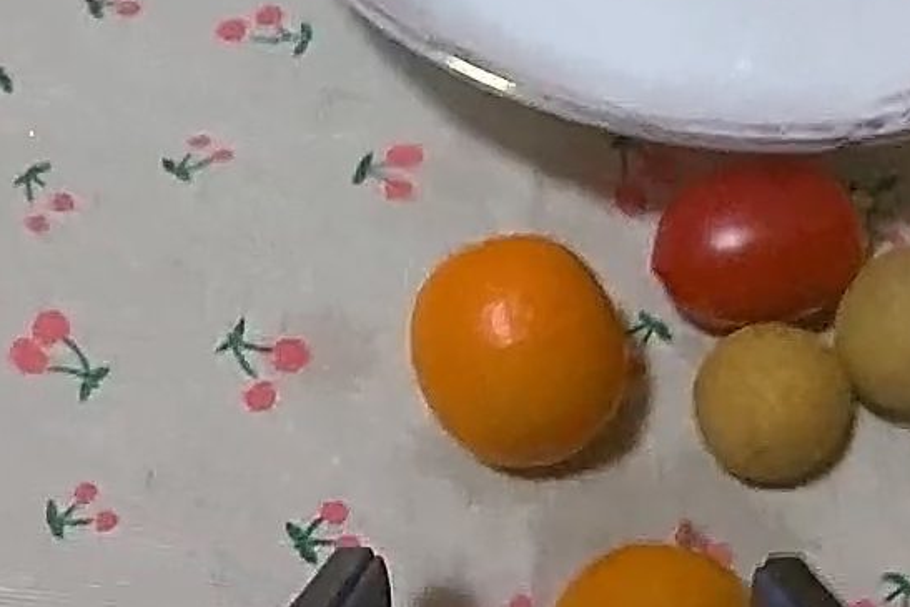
Prompt: With the red tomato at pixel column 762, row 238 as the goal, is the required motion of the orange fruit at pixel column 521, row 358 to the left or to the right in the image?
Response: right

Prompt: Is the orange fruit at pixel column 521, row 358 over 1.8 cm wide?
Response: yes

Prompt: With respect to the picture, does the orange fruit at pixel column 521, row 358 head down or up to reach the red tomato at pixel column 762, row 238?
Response: up

